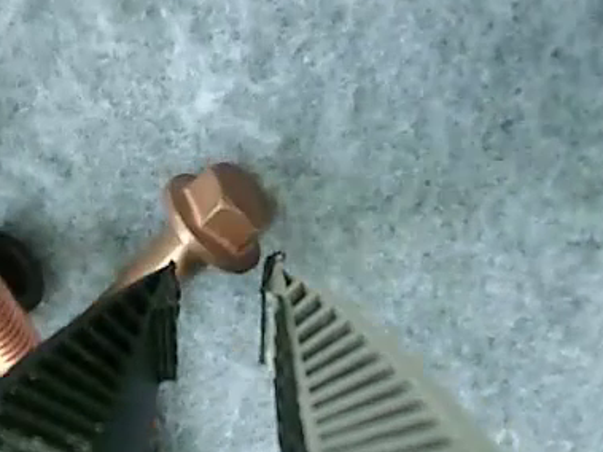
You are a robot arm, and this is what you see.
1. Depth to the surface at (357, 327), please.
The camera is 11.0 cm from the surface at (357, 327).
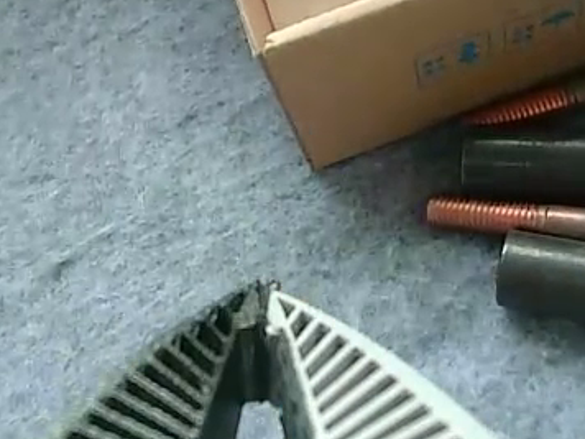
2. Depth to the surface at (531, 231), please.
The camera is 17.7 cm from the surface at (531, 231).
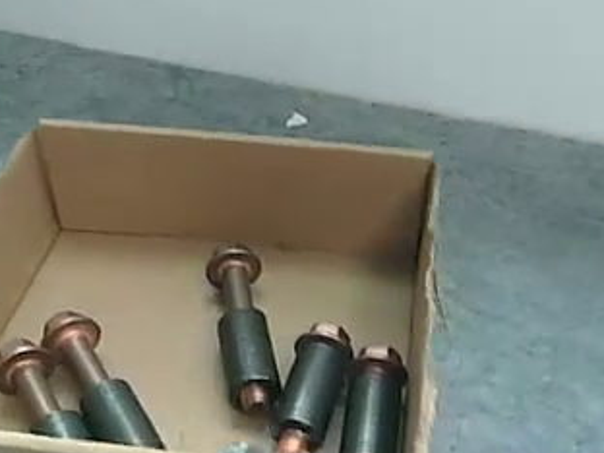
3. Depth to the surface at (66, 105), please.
The camera is 45.3 cm from the surface at (66, 105).
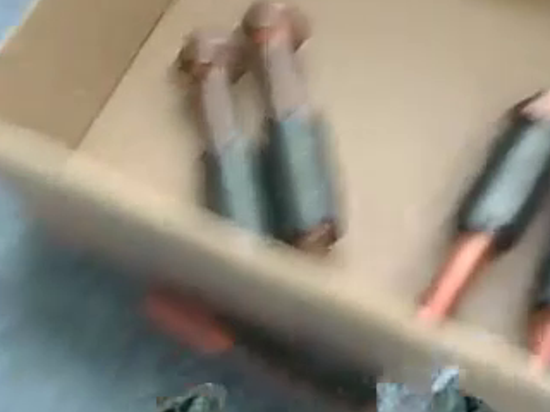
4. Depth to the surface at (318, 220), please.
The camera is 19.3 cm from the surface at (318, 220).
